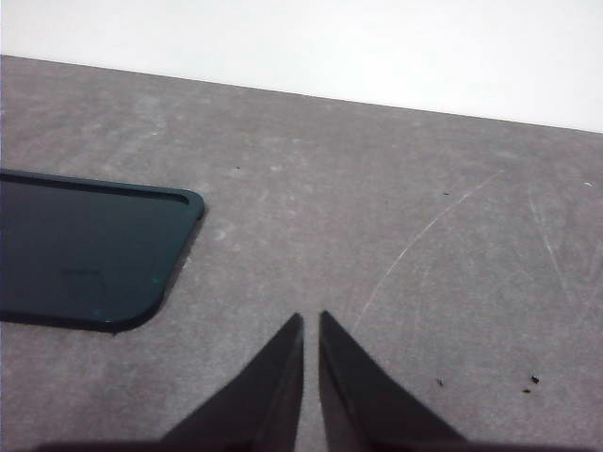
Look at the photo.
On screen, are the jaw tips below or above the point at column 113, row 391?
Above
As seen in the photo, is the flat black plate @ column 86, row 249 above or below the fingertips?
Above
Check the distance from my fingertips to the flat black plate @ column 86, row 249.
Approximately 24.9cm
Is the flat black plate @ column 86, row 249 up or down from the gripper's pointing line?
Down
